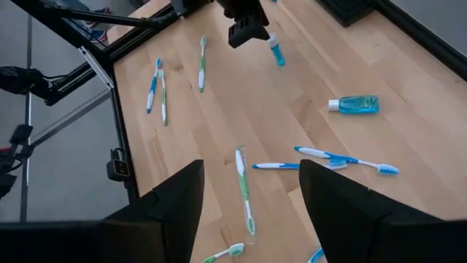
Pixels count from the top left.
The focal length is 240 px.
(1) How far is the white cap located at (x=333, y=104) beyond where the jaws currently end, along the gripper axis? A rough figure will do.
Solution: 37 cm.
(2) In this wrist-cam shot, is the white cap located at (x=333, y=104) on the left or the right side of the fingers?
Solution: Right.
